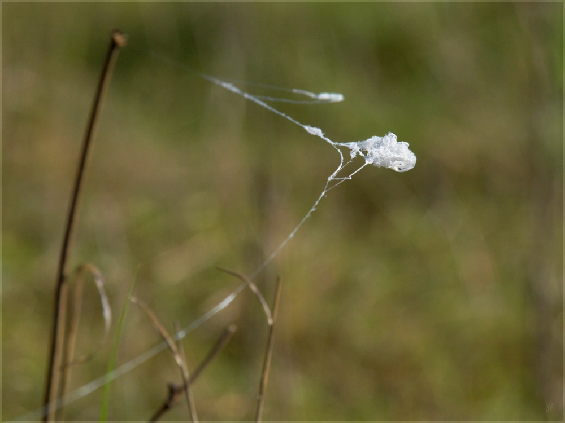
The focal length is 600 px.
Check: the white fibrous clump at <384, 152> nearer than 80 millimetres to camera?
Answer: No
